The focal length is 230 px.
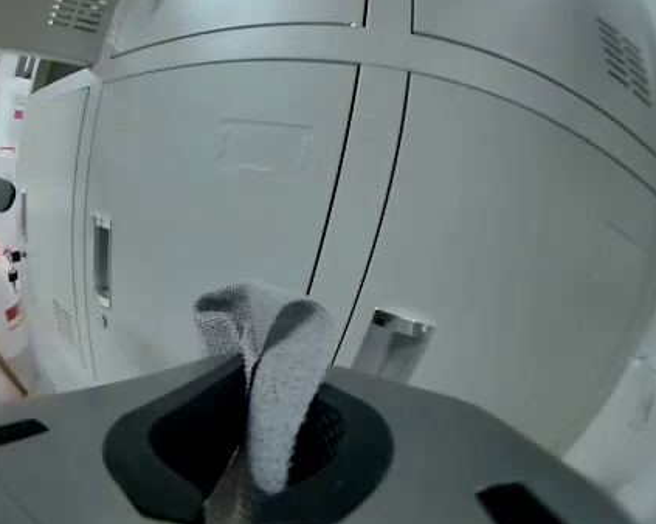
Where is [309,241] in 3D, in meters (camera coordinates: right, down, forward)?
(-0.012, -0.014, 0.153)

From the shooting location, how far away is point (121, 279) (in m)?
0.18

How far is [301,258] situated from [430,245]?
0.08 m

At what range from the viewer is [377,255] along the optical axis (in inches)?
5.98

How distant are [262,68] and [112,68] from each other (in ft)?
0.61

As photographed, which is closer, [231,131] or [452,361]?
[231,131]

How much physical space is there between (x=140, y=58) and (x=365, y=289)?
28.5 cm

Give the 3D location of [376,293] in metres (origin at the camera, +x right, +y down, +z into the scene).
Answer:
(0.032, 0.021, 0.158)

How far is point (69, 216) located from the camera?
6.72 inches

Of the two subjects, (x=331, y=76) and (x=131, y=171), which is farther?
(x=131, y=171)

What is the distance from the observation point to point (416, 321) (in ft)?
0.53

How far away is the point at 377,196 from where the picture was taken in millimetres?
143

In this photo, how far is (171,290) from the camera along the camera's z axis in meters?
0.17

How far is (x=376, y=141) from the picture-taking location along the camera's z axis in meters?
0.14

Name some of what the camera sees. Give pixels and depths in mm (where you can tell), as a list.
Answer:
- small metal handle (399, 327): 162 mm
- cloth (273, 363)

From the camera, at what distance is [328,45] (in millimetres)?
121

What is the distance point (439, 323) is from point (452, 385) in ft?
0.19
